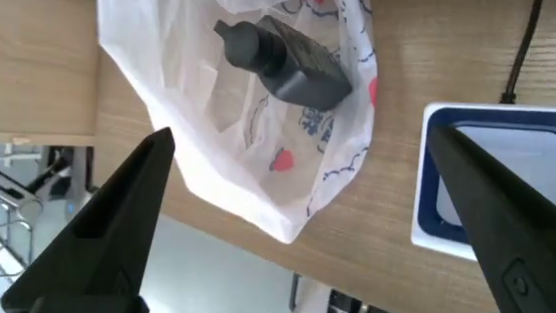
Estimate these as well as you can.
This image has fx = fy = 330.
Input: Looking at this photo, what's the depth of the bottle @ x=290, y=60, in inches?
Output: about 9.3 in
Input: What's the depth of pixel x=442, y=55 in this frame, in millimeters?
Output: about 246 mm
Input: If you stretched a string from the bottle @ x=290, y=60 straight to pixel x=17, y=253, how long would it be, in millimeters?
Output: about 3188 mm
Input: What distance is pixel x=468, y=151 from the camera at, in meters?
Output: about 0.102 m
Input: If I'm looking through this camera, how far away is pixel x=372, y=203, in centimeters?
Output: about 27.7 cm
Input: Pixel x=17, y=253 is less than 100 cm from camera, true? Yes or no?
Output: no
